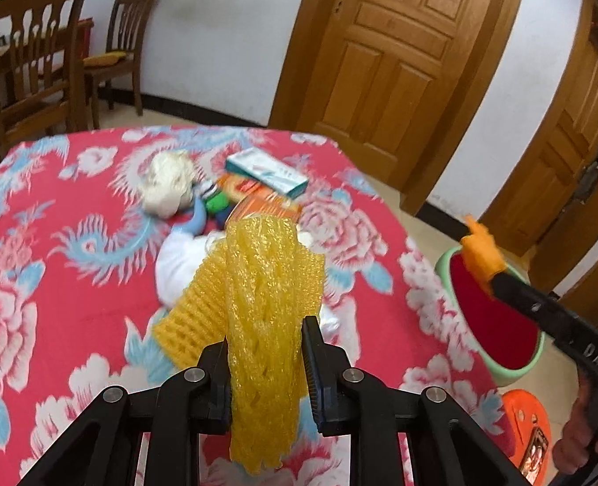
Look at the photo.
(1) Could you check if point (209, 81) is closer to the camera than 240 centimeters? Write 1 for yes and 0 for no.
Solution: 1
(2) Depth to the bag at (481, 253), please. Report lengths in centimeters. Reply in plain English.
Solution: The estimated depth of the bag at (481, 253) from the camera is 15.5 centimeters.
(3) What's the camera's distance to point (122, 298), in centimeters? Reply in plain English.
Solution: Seen from the camera, point (122, 298) lies at a depth of 16.8 centimeters.
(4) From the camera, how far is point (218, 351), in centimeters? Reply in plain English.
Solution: The depth of point (218, 351) is 8.8 centimeters.
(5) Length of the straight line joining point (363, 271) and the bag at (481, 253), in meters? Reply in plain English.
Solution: A straight line from point (363, 271) to the bag at (481, 253) would be 0.125 meters long.
